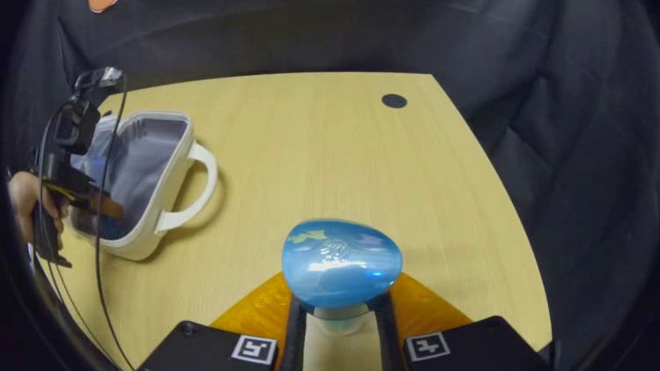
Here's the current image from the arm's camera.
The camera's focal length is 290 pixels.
Find out if the surface at (545,119) is farther than 200 cm from the camera
(yes/no)
=> no
Find out if the surface at (399,240) is farther than 65 cm from the camera
(yes/no)
=> no
Find out if the surface at (471,151) is farther than 100 cm from the camera
(yes/no)
=> no
Find out if the surface at (482,231) is farther than 89 cm from the camera
(yes/no)
=> no
Find out if the surface at (295,316) is farther than 5 cm from the camera
(yes/no)
=> yes
Find out if the surface at (147,100) is farther than 45 cm from the camera
(yes/no)
=> yes
